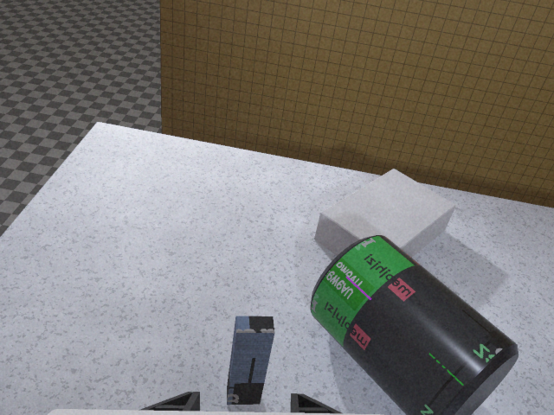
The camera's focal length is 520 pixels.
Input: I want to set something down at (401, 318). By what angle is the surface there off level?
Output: 37 deg.
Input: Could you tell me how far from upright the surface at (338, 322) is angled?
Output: 6 deg.
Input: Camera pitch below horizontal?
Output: 39 deg.
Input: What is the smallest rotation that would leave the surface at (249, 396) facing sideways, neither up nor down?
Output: 0 deg.
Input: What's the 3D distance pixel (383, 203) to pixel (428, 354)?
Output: 17.6 cm.
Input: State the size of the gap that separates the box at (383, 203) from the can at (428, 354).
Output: 0.8 cm.
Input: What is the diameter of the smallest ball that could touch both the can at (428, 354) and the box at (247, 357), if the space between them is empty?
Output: 4.9 cm.
